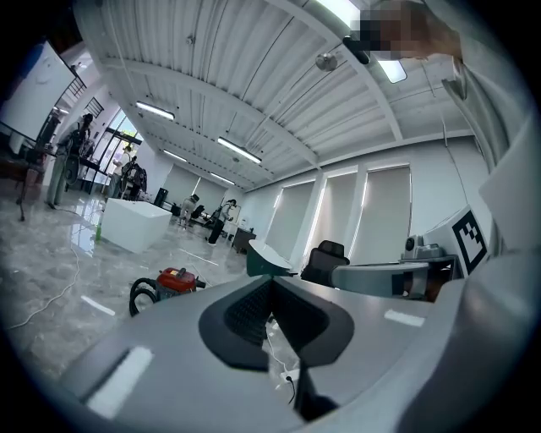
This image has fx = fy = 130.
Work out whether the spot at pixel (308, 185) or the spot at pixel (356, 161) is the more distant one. spot at pixel (308, 185)
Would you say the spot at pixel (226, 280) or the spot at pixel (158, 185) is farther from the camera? spot at pixel (158, 185)
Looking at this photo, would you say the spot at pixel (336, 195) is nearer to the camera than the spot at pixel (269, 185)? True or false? true
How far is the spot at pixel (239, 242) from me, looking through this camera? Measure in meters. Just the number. 4.25
